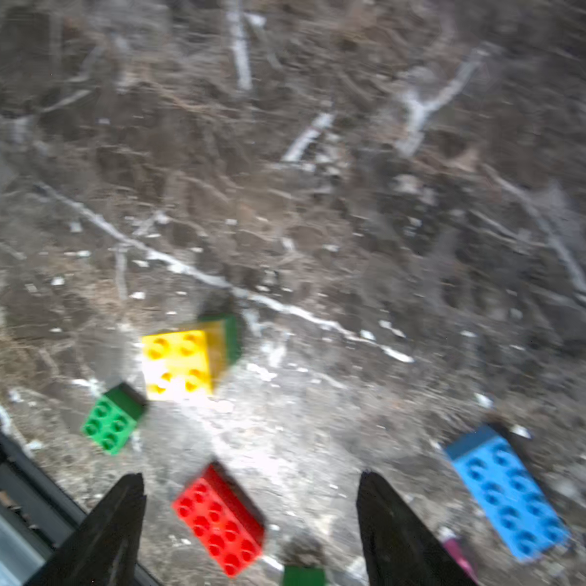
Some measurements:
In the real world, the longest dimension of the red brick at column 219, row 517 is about 6.4 centimeters.
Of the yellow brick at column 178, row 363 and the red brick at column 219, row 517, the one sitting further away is the red brick.
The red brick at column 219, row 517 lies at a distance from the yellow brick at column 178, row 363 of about 11.7 centimeters.
